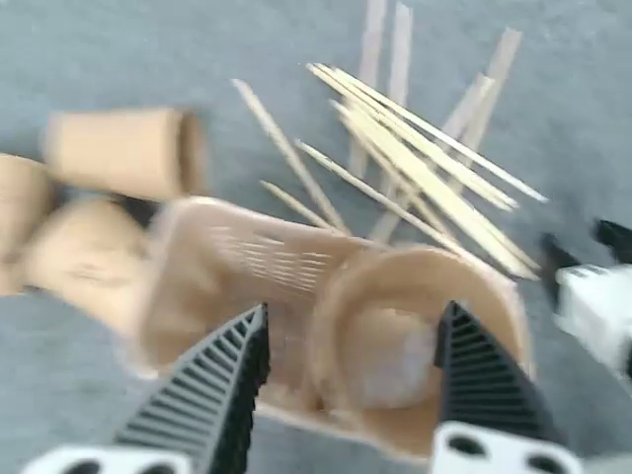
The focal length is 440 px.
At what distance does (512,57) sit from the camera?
362mm

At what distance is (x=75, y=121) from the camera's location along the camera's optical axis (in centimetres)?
29.7

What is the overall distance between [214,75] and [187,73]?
0.021 m

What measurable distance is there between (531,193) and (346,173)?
0.144 meters

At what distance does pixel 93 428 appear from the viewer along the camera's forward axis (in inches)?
11.50

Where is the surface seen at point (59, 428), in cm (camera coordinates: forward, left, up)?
(29.1, 16.6, -12.6)

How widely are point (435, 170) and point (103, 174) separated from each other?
0.238 m

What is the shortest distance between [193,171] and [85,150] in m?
0.072

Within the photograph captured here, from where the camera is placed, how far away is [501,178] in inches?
13.59

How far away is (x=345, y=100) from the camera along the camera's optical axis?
0.348m

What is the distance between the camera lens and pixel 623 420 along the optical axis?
0.325 meters

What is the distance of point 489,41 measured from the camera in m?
0.364

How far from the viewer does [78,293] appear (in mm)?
266

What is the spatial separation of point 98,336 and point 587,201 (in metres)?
0.370

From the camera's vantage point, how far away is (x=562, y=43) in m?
0.367

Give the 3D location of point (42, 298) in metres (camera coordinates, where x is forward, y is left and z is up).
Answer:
(0.309, 0.188, -0.044)

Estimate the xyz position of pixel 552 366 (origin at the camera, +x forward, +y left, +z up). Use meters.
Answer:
(0.323, -0.171, -0.095)

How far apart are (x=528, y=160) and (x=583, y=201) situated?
5.2 centimetres
